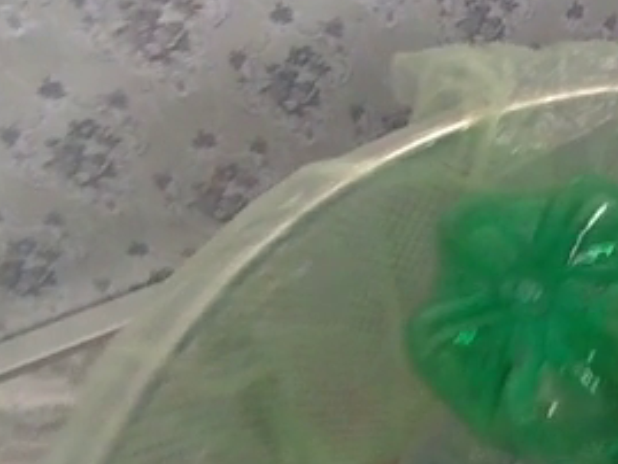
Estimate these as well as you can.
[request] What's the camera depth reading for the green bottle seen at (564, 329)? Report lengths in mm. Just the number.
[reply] 172
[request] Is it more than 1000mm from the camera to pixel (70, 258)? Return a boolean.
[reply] False
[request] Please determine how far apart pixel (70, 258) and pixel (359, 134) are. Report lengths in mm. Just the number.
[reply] 179
